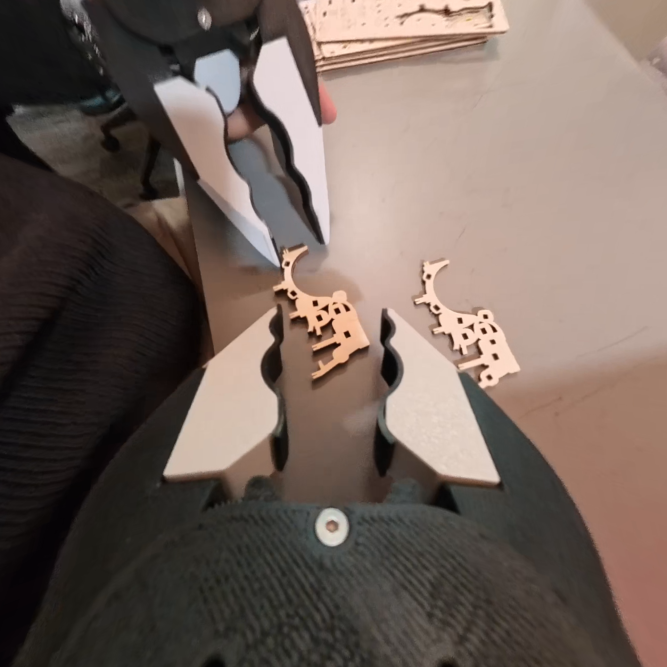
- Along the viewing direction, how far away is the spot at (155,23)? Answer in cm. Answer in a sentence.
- In camera coordinates, the spot at (155,23) has a depth of 12.2 centimetres.
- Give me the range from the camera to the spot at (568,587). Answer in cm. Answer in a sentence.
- The estimated depth of the spot at (568,587) from the camera is 4.6 centimetres.
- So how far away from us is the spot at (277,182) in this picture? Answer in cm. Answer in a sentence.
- The spot at (277,182) lies at roughly 21.6 centimetres from the camera.
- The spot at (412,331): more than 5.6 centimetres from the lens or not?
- yes
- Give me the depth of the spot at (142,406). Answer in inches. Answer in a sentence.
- The spot at (142,406) appears at a camera distance of 7.8 inches.
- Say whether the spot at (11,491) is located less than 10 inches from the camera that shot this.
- yes
